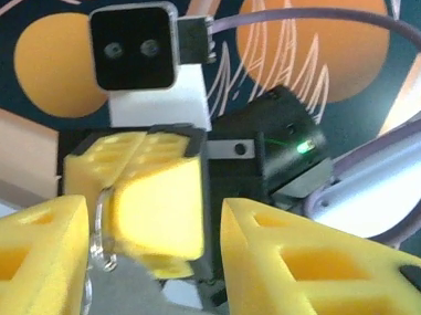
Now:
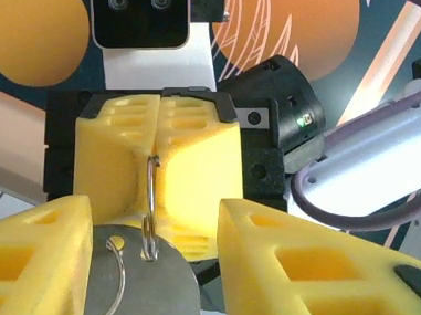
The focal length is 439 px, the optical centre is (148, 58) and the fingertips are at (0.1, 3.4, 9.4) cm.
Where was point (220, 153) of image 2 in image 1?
[178, 184]
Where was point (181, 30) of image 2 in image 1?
[168, 73]
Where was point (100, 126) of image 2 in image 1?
[82, 162]
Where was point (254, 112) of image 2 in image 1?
[240, 143]
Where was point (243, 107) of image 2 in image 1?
[231, 139]
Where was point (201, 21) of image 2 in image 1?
[190, 63]
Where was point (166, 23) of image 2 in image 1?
[155, 68]
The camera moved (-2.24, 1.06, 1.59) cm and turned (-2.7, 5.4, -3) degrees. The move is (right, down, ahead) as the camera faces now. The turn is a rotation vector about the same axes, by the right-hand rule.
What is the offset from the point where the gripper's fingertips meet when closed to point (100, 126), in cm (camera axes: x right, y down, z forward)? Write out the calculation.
In image 1: (82, 162)
Lens distortion: small
Corrected for the turn = (82, 162) rotated by (2.7, -5.4, 3) degrees = (35, 137)
Parallax in x = 35 − 100 = -65 px
Pixels from centre = 35 − 148 = -113 px
Depth = (focal length × move right − pixels from centre × move ahead) / parallax = (439 × (-2.24) − (-113) × 1.59) / (-65) = (-983.36 − (-179.67)) / (-65) = -803.69 / (-65) = 12.4 cm
Right of the camera = (x − centre x) × depth / focal length = (100 − 148) × 12.4 / 439 = -1.4 cm
Down from the camera = (y − centre y) × depth / focal length = (126 − 58) × 12.4 / 439 = 1.9 cm
Offset = (right, down, depth) − fingertips = (-1.4, 1.9, 12.4) − (0.1, 3.4, 9.4) = (-1.5, -1.5, 3.0) cm
If I closed now, would that point be between the fingertips? no
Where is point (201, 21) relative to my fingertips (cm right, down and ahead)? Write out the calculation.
In image 1: (190, 63)
Lens distortion: small
Corrected for the turn = (190, 63) rotated by (2.7, -5.4, 3) degrees = (149, 43)
Parallax in x = 149 − 201 = -52 px
Pixels from centre = 149 − 148 = 1 px
Depth = (focal length × move right − pixels from centre × move ahead) / parallax = (439 × (-2.24) − 1 × 1.59) / (-52) = (-983.36 − 1.59) / (-52) = -984.95 / (-52) = 18.9 cm
Right of the camera = (x − centre x) × depth / focal length = (201 − 148) × 18.9 / 439 = 2.3 cm
Down from the camera = (y − centre y) × depth / focal length = (21 − 58) × 18.9 / 439 = -1.6 cm
Offset = (right, down, depth) − fingertips = (2.3, -1.6, 18.9) − (0.1, 3.4, 9.4) = (2.2, -5.0, 9.5) cm
If I closed now, would that point be between the fingertips? no
